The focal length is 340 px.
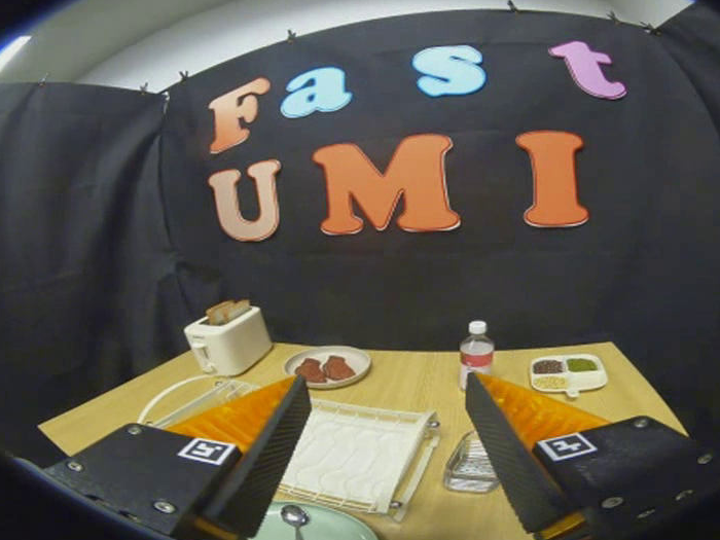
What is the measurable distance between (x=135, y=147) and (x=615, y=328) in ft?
5.529

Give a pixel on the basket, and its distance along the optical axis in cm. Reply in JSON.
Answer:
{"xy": [472, 464], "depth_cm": 36.3}

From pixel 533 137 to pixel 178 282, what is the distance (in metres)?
1.279

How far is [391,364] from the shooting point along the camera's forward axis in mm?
759

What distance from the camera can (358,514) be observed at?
31.6 centimetres

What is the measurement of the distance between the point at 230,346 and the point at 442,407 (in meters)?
0.481

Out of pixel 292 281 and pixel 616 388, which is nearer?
pixel 616 388

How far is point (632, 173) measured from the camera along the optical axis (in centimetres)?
56.4

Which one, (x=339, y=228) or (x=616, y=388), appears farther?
(x=339, y=228)

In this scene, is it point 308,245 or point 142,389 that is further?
point 308,245

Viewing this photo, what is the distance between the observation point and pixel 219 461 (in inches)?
2.58

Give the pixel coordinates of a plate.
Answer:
(337, 539)

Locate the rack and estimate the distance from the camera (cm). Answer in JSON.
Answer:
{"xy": [357, 456], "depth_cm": 44.0}

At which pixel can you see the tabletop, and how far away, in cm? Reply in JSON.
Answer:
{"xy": [419, 385], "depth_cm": 64.8}

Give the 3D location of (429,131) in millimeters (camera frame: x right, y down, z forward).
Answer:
(161, -376, 721)

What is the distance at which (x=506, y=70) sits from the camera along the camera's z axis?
2.002ft

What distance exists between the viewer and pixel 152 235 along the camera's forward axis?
3.584 feet

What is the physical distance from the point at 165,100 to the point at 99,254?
2.482ft

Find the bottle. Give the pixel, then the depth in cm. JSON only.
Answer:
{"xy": [476, 351], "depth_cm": 53.9}

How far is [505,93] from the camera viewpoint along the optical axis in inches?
24.77

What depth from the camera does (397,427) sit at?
1.651 feet

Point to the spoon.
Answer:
(297,526)

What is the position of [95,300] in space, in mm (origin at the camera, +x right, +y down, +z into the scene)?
(-916, 126, 892)
